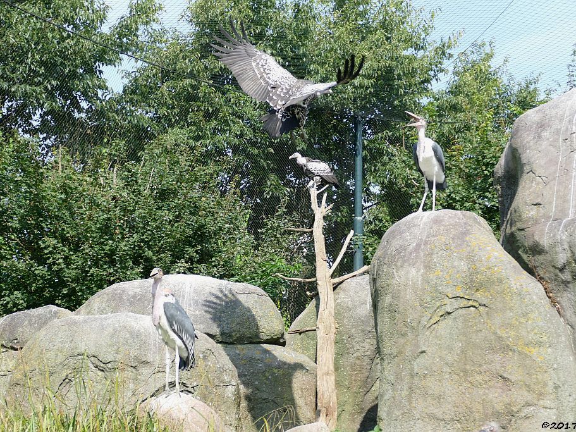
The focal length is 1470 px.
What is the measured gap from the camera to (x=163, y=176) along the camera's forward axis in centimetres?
1902

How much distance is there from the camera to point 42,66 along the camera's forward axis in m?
20.2

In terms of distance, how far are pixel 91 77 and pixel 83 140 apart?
51.5 inches

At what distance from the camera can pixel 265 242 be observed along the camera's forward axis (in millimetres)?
20361

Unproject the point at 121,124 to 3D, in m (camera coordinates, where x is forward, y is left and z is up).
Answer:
(21.12, 2.39, 1.30)

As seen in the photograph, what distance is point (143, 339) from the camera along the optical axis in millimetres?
12512

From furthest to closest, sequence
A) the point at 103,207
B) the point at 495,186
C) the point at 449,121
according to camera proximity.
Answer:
the point at 449,121
the point at 103,207
the point at 495,186

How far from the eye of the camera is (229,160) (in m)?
20.9

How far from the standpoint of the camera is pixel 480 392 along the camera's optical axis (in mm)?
9620

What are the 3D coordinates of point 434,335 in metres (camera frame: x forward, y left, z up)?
(9.96, -0.99, -0.81)

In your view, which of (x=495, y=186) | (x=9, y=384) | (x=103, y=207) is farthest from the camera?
(x=103, y=207)

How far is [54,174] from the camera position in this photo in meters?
18.0

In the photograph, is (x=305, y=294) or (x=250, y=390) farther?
(x=305, y=294)

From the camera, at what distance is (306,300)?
19780 millimetres

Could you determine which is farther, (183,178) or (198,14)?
(198,14)

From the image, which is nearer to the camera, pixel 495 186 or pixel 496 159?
pixel 495 186

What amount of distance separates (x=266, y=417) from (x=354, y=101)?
943 cm

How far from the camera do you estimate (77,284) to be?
57.0 ft

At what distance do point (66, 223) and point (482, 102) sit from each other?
769cm

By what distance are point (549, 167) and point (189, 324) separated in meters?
2.86

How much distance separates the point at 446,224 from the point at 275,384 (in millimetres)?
4521

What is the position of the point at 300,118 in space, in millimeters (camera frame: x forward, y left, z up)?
(13140, -113, 868)

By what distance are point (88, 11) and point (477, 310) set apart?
1360cm
